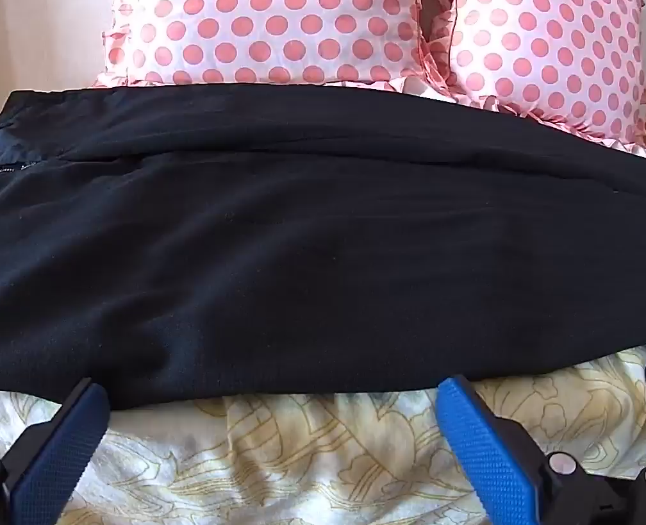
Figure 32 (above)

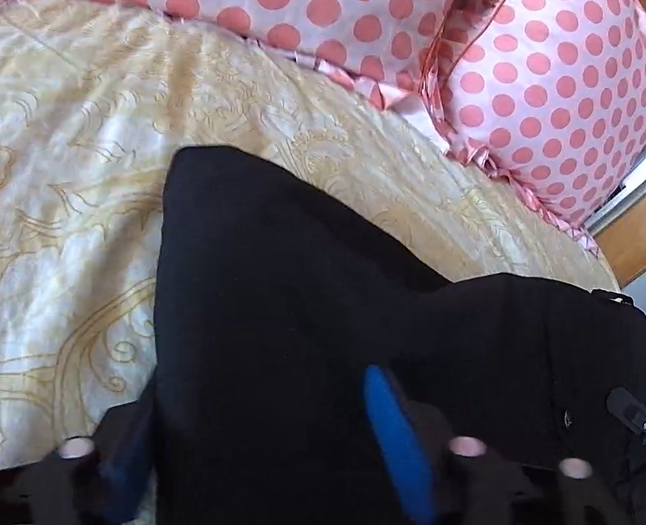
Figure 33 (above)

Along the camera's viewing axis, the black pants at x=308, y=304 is 125 mm out.
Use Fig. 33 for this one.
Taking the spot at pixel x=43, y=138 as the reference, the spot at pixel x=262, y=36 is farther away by 150 mm.
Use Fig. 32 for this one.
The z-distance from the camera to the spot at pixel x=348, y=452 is 103 mm.
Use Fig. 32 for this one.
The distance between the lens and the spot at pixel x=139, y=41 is 434 mm.
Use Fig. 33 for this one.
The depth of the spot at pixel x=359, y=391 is 118 mm.
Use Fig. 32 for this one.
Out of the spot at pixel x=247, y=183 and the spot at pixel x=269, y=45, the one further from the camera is the spot at pixel x=269, y=45.
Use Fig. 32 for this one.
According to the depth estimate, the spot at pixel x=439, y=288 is 151 mm from the camera.
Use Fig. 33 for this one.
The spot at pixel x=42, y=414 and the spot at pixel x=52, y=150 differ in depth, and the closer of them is the spot at pixel x=42, y=414.
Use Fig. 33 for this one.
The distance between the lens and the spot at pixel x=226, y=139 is 198 mm.
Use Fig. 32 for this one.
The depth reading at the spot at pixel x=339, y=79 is 470 mm.
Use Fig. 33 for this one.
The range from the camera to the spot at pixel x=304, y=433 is 100 mm.
